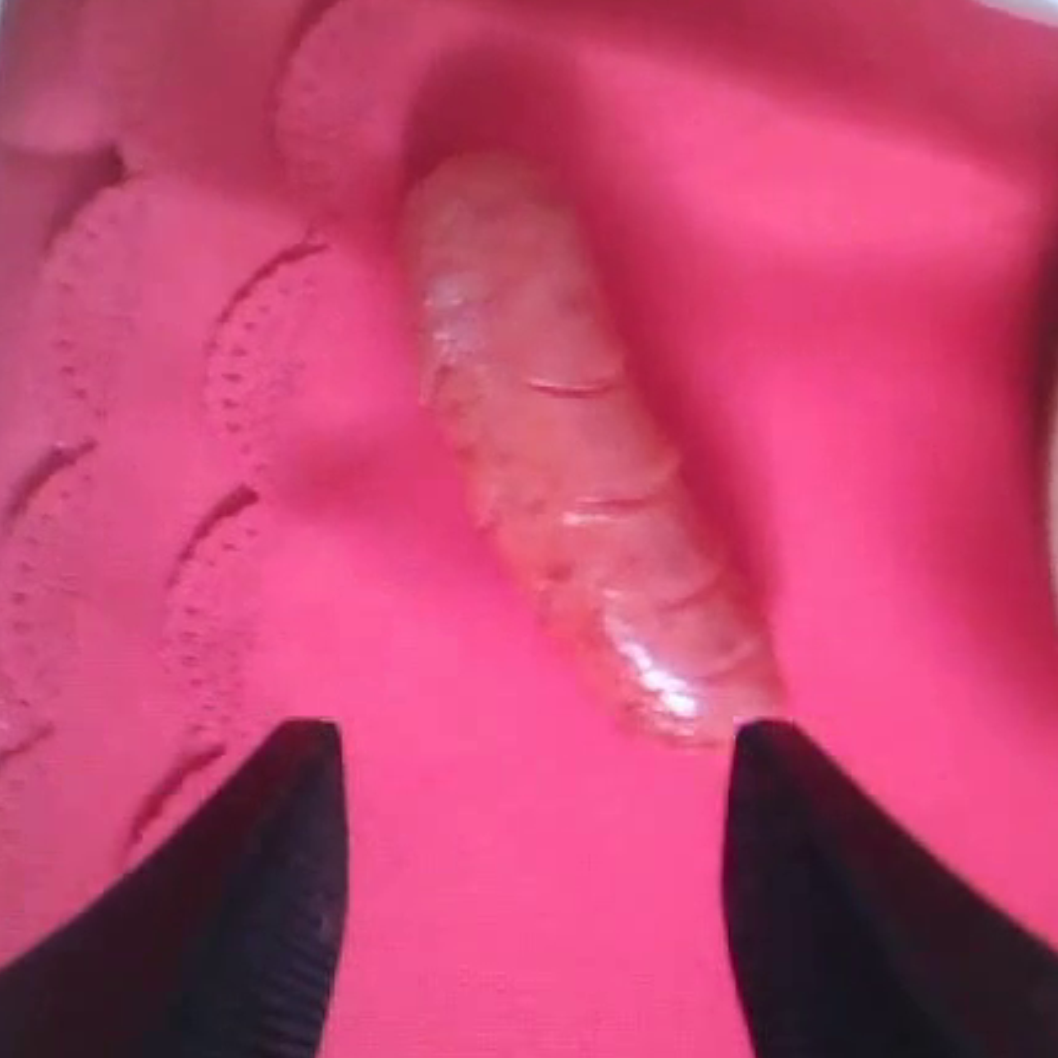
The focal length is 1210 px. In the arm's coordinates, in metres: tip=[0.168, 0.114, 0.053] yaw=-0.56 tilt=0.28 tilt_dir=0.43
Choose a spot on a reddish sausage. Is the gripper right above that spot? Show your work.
Reddish sausage: at (559, 522)
Spot straight below the gripper: (464, 637)
Offset right in the picture ≈ 0.010 m
Offset up in the picture ≈ 0.022 m
Picture right, in the arm's axes = (cos(yaw), sin(yaw)) = (cos(-0.56), sin(-0.56)) = (0.847, -0.531)
Picture up, in the arm's axes = (-sin(yaw), cos(yaw)) = (0.531, 0.847)
Move = offset right × picture right + offset up × picture up = 0.010 × (0.847, -0.531) + 0.022 × (0.531, 0.847) = (0.020, 0.013) m
New position = tip + move = (0.168, 0.114) + (0.020, 0.013) = (0.188, 0.127) m
Distance to move = √(0.020² + 0.013²) = 0.024 m
Lined up (within 0.02 m)? 0.024 ≥ 0.02, so no
